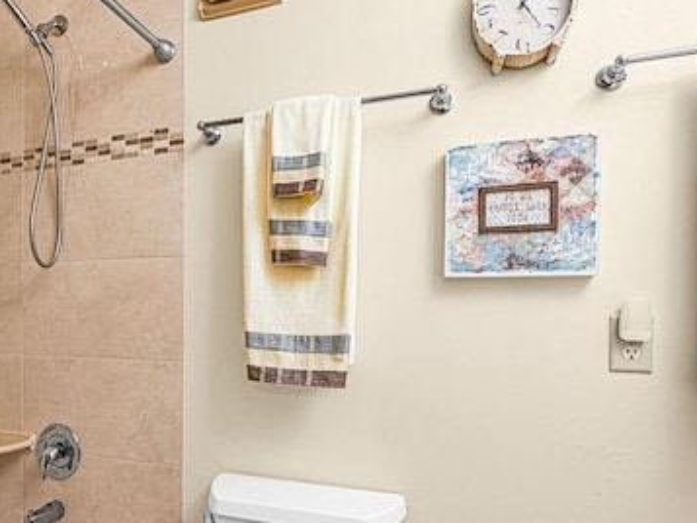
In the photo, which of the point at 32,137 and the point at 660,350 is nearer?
the point at 660,350

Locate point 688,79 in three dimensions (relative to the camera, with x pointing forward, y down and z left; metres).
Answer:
(1.25, -0.35, -0.65)

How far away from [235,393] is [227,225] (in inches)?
17.7

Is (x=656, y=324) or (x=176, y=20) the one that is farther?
(x=176, y=20)

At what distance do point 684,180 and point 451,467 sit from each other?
756 millimetres

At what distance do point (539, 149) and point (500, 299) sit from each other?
33 cm

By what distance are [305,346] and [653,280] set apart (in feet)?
2.37

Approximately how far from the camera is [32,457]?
143 centimetres

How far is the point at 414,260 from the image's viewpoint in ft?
4.27

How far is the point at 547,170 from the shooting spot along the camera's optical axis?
1249 mm

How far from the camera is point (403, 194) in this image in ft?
4.32

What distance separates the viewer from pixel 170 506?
1.33 meters

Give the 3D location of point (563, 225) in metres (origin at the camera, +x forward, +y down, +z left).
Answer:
(1.23, -0.07, -0.43)

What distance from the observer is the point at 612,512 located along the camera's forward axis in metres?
1.19

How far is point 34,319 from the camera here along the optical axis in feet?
4.78

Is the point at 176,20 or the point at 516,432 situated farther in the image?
the point at 176,20

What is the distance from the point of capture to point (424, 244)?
1300 millimetres

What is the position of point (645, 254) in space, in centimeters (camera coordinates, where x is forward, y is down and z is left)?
(123, 0, -58)

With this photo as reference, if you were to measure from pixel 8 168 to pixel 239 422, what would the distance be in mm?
1091

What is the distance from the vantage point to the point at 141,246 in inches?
55.7

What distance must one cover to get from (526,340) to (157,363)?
0.93m
